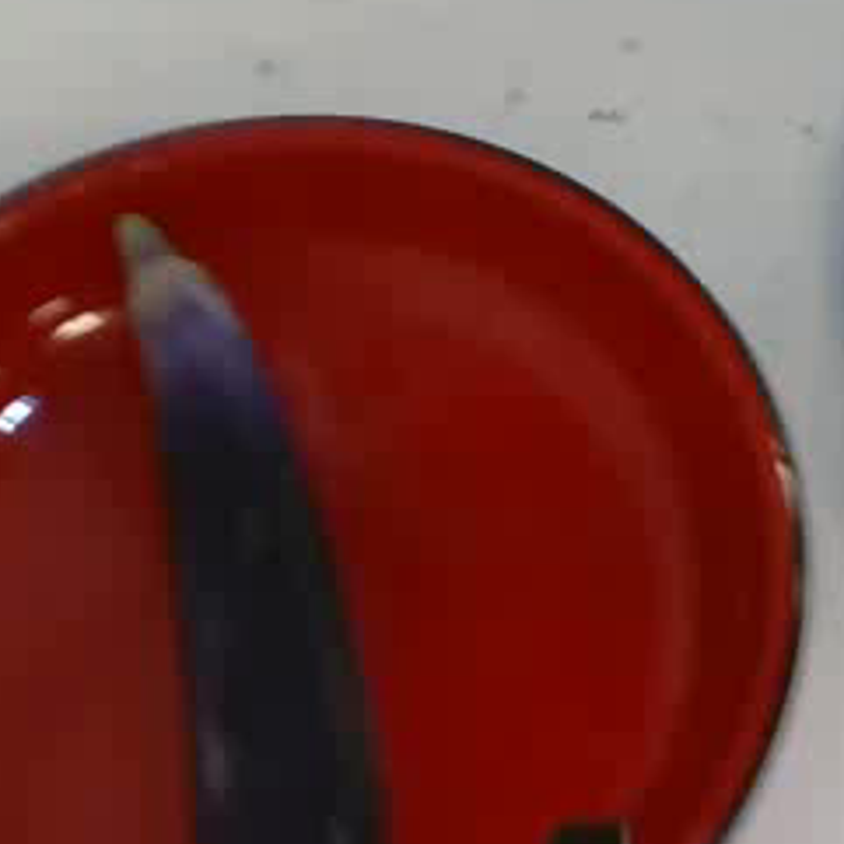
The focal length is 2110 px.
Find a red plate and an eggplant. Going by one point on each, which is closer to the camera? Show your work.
Red plate: at (534, 418), depth ≈ 51.2 cm
Eggplant: at (267, 649), depth ≈ 45.5 cm
Compare the depths: 45.5 < 51.2
Closer to the camera: eggplant
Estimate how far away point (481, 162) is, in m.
0.511
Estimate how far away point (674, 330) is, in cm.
49.2
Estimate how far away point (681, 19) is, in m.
0.569
